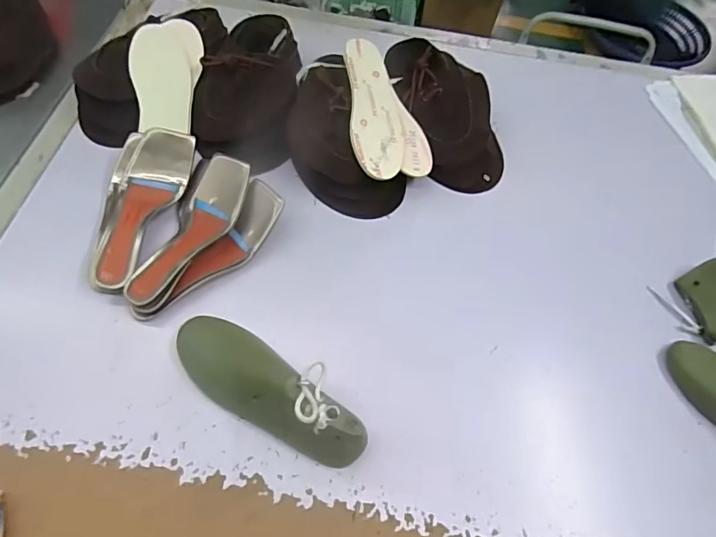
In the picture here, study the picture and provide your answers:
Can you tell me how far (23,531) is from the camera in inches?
18.60

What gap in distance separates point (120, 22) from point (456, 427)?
887 mm

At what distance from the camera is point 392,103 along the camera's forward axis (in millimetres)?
744

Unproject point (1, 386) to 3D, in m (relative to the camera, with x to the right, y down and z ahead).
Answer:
(-0.405, 0.134, 0.549)

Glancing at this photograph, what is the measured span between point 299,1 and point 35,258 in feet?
5.551

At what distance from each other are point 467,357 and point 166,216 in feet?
1.461

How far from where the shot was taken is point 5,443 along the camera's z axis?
51.7 cm

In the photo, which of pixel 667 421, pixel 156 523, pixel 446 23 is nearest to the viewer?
pixel 156 523

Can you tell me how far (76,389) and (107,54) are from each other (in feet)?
1.632

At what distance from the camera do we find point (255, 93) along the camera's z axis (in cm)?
73.6

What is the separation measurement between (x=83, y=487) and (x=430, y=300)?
45.0 centimetres

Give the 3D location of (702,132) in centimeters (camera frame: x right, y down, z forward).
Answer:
(61.0, -24.2, 88.7)

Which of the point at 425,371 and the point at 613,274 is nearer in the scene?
the point at 425,371

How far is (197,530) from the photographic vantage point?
500 mm

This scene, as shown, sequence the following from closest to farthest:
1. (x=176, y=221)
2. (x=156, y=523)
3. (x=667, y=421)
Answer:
(x=156, y=523) → (x=667, y=421) → (x=176, y=221)

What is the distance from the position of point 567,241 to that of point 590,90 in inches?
14.42

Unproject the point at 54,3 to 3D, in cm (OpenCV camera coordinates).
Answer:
(-65.0, -56.6, 104.0)

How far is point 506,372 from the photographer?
613 millimetres

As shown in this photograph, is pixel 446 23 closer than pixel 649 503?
No

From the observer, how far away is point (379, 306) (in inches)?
26.03

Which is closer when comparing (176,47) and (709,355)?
(709,355)

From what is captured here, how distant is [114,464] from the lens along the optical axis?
1.700ft

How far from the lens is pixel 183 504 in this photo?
19.97 inches
